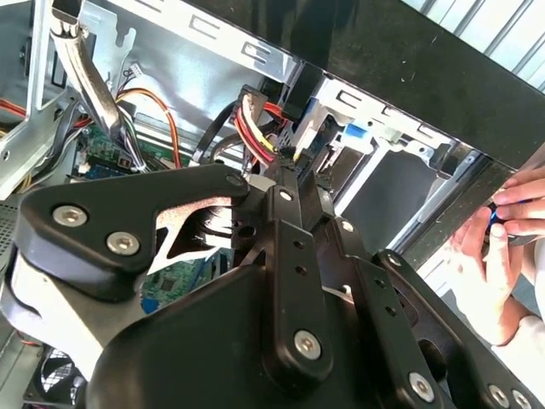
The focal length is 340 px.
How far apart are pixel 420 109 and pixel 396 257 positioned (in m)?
0.073

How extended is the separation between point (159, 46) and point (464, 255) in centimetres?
40.5

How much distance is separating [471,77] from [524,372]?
0.703 meters

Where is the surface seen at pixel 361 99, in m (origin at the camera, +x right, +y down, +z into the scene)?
(0.041, -0.047, 0.154)

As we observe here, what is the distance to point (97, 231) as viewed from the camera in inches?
2.73

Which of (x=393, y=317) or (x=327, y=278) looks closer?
(x=393, y=317)

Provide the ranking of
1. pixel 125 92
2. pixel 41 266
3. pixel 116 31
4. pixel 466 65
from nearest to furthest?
pixel 41 266
pixel 466 65
pixel 116 31
pixel 125 92

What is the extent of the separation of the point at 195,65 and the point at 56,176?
0.185 meters

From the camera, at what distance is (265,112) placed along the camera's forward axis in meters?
0.233

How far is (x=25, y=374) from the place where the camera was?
33.5cm

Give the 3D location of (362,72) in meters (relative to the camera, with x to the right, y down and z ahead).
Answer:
(0.039, -0.055, 0.142)

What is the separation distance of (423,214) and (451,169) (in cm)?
3.3

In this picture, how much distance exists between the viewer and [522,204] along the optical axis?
1.206 ft

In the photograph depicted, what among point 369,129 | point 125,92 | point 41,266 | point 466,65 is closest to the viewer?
point 41,266

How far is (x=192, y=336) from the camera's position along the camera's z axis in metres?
0.062

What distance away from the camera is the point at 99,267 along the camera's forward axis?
0.064 m

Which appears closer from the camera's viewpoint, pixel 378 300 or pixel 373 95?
pixel 378 300

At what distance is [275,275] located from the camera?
0.254ft

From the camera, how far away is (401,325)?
0.268 ft

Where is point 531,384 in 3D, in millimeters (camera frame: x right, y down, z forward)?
(471, 328, 604)

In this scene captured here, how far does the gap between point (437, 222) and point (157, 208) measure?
169mm

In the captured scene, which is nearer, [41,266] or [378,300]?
[41,266]

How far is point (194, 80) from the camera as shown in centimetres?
30.7
